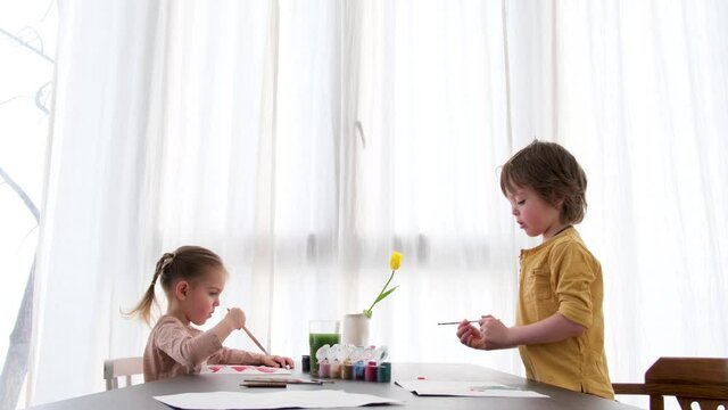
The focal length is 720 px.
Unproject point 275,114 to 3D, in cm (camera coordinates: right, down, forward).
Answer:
(-33, -34, 269)

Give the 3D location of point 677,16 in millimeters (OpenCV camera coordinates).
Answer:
(1226, -737, 2799)

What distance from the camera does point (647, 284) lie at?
104 inches

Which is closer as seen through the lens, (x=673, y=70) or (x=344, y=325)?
(x=344, y=325)

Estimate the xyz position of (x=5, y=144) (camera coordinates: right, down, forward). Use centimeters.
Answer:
(-140, -24, 279)

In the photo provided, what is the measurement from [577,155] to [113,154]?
5.73 feet

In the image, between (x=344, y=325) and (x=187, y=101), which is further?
(x=187, y=101)

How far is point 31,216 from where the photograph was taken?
2750 millimetres

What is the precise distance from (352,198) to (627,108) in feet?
3.64

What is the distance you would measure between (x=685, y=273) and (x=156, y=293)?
6.27 ft

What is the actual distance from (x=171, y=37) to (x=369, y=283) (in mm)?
1216

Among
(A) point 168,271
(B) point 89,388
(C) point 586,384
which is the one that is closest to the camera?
(C) point 586,384

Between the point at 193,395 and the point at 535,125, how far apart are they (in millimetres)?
2052

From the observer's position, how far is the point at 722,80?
276cm

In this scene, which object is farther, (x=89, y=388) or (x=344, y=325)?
(x=89, y=388)

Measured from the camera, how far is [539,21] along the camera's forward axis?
2785mm

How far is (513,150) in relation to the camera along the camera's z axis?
8.80 feet

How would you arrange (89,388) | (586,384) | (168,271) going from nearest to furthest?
(586,384) → (168,271) → (89,388)

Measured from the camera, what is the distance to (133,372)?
1.64 metres

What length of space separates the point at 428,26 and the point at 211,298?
1.47 m

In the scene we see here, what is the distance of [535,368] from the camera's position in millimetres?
1563

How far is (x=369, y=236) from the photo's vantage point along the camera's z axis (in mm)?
2623

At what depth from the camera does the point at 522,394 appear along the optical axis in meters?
1.02
